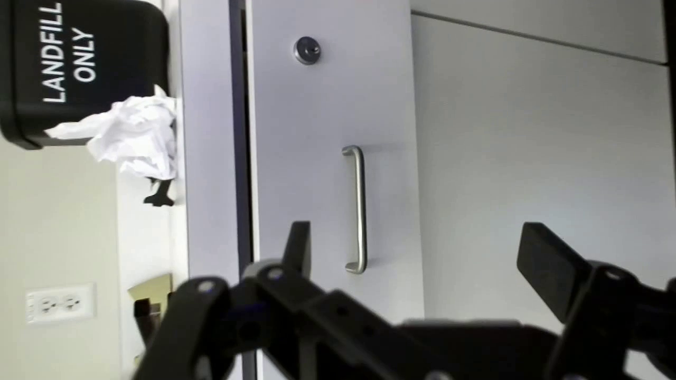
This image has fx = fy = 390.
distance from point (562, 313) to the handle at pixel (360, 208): 18.4 centimeters.
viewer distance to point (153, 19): 46.2 centimeters.
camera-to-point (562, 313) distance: 13.1 centimeters.
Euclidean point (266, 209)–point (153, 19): 31.5 centimeters.
